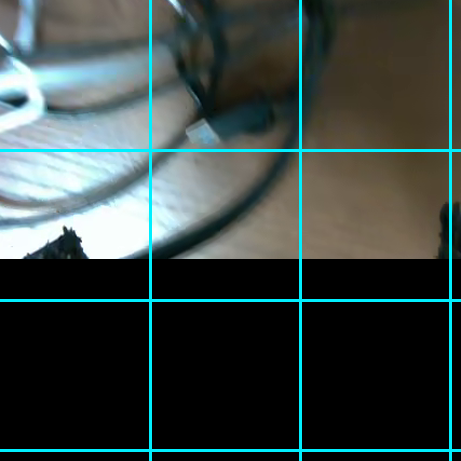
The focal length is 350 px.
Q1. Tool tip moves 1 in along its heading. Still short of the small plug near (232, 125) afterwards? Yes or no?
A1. Yes.

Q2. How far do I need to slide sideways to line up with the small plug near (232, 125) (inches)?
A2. left: 0.4

